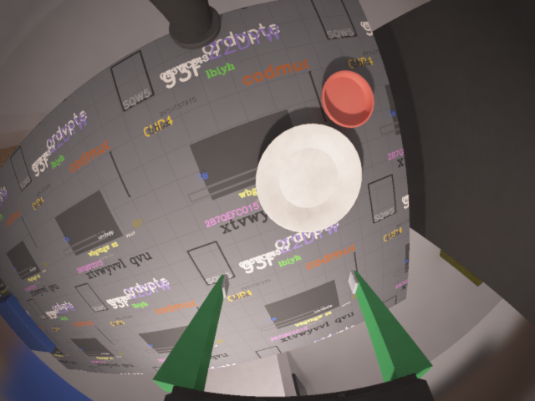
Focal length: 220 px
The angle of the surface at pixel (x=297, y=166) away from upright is 90°.
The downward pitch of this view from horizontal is 70°.
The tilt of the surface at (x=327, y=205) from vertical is 68°.
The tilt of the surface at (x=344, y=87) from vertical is 90°.
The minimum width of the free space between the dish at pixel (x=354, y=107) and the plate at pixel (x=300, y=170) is 12 mm.
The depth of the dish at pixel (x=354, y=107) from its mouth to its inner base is 17 mm.
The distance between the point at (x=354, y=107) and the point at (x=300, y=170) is 161 mm.
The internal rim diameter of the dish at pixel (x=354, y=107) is 99 mm.
